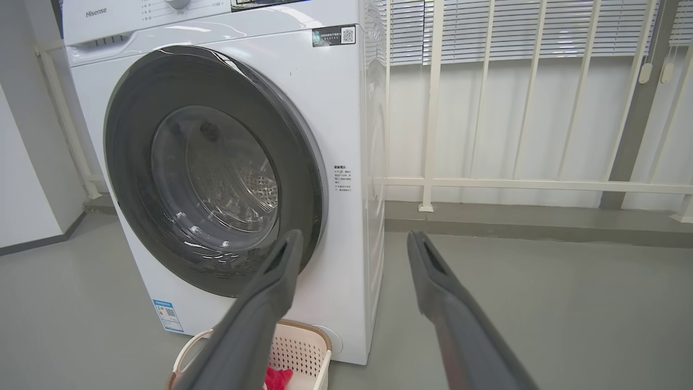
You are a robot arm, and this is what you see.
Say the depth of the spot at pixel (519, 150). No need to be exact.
1.21 m
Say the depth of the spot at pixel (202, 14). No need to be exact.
0.42 m
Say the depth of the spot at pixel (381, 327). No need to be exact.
0.77 m
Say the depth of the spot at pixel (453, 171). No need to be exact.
1.40 m
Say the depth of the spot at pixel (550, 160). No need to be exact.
1.27 m
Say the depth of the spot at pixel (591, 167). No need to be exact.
1.23 m
